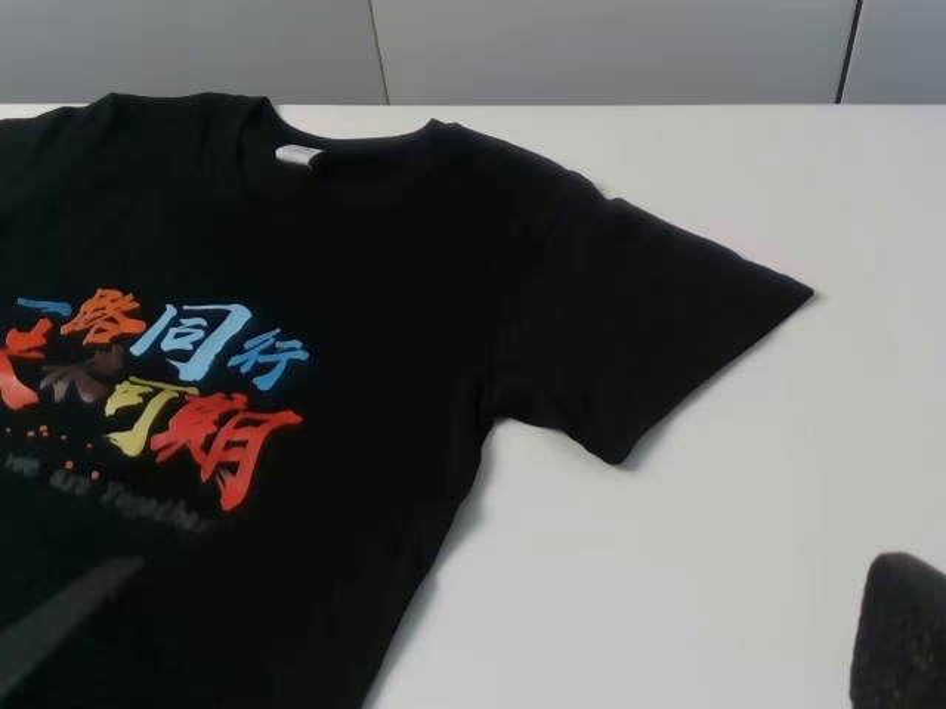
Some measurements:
Where, left or right, would the shirt at (263, 355) be in a left-right mirrored copy of the picture?
right
If the gripper visits the red character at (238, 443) and then comes home, is the outward part of the trip rightward as seen from the wrist camera?
no
